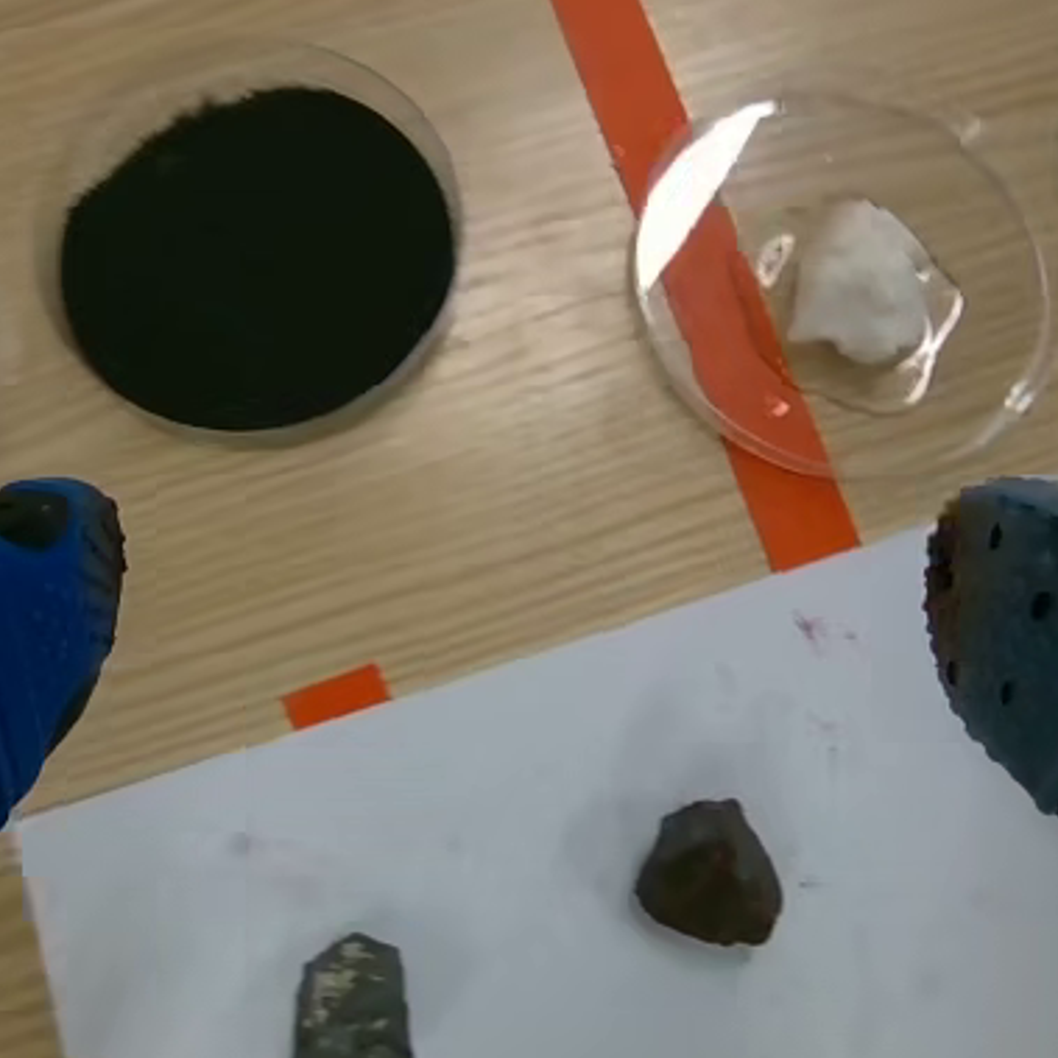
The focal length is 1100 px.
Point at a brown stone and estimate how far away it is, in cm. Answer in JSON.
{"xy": [710, 872], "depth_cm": 19.3}
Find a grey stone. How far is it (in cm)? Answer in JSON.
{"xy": [350, 1011], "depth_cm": 18.9}
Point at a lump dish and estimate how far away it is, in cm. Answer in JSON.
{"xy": [844, 283], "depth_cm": 22.3}
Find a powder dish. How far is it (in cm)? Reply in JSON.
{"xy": [255, 255], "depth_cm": 23.4}
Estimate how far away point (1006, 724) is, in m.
0.099
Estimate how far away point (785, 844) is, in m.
0.213
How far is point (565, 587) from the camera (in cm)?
22.3
